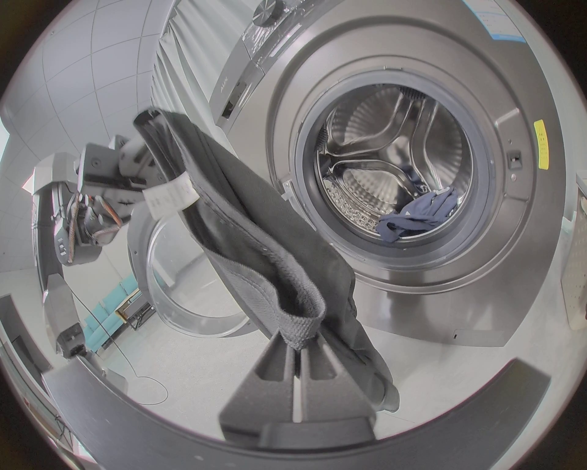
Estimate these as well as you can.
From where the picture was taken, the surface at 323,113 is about 0.204 m away.
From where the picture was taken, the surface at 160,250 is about 0.297 m away.
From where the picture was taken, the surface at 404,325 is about 0.338 m away.
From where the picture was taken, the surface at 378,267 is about 0.304 m away.
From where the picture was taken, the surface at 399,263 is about 0.266 m away.
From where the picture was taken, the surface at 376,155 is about 0.427 m away.
